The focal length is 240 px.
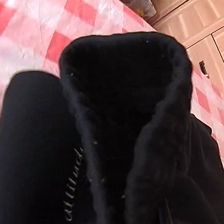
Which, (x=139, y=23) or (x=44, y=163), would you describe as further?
(x=139, y=23)

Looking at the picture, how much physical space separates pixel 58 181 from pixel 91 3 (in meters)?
0.326

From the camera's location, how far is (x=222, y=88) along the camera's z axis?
92.6cm

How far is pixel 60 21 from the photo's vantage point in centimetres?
30.8

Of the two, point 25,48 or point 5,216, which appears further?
point 25,48

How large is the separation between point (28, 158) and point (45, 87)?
0.059 m

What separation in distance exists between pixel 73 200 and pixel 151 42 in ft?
0.424

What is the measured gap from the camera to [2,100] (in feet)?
0.665

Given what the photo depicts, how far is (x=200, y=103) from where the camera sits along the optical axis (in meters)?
0.511

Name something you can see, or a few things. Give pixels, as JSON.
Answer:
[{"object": "pants", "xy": [126, 110]}]

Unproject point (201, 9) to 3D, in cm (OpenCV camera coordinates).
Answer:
(49.5, -62.1, 121.5)

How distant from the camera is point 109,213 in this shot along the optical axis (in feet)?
0.289

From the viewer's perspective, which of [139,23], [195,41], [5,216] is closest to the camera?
[5,216]

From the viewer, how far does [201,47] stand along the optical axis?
1105 mm

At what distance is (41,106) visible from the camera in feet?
0.599

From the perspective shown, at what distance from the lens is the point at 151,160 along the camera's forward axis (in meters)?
0.098

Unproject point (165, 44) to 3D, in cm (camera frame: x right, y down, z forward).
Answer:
(2.7, -3.6, 11.7)

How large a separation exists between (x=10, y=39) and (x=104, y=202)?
0.724 feet
